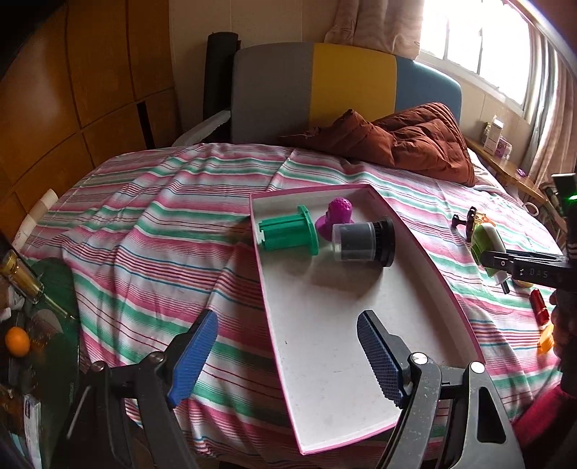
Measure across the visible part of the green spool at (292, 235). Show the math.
True size ≈ 6.0 cm
Edge pixels: (263, 246), (314, 228)
Apparent size = √((314 − 263)² + (246 − 228)²) = 54 px
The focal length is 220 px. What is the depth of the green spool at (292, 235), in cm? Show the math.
Depth = focal length × true size / apparent size = 220 × 6.0 / 54 = 24.4 cm
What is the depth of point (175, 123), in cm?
107.6
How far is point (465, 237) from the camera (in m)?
0.297
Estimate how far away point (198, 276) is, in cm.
23.8
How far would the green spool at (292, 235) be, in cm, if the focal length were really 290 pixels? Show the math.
Depth = focal length × true size / apparent size = 290 × 6.0 / 54 = 32.2 cm
